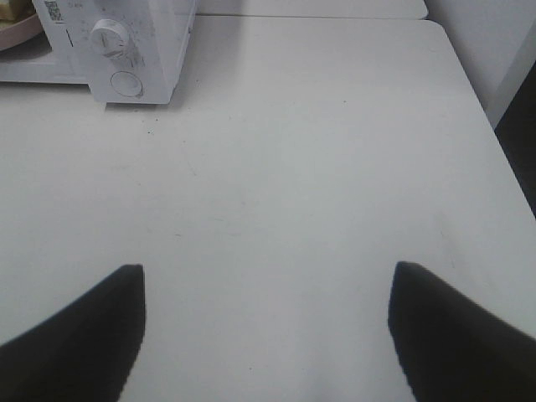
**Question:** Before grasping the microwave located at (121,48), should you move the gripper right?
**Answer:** no

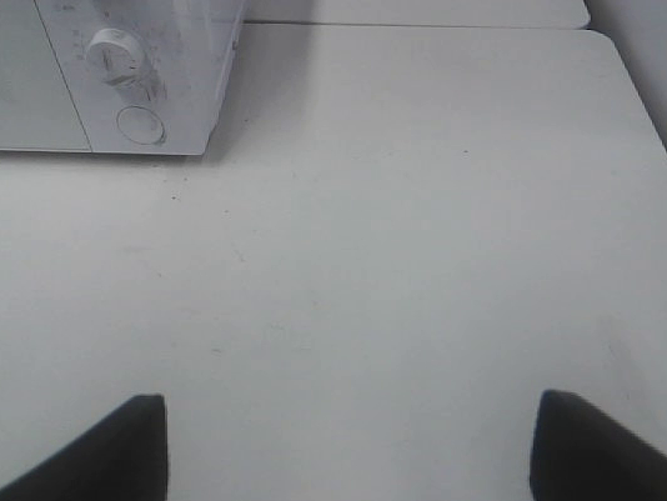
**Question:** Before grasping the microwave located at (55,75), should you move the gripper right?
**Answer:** no

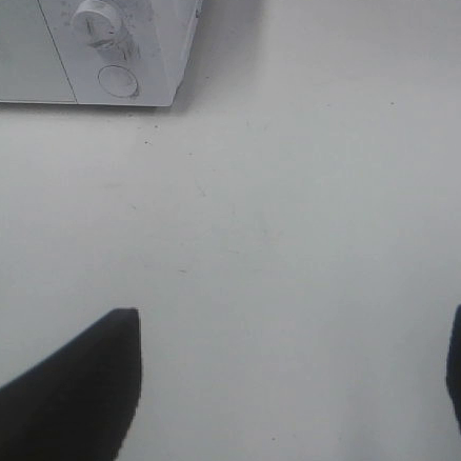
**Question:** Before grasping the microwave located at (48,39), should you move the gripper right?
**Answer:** no

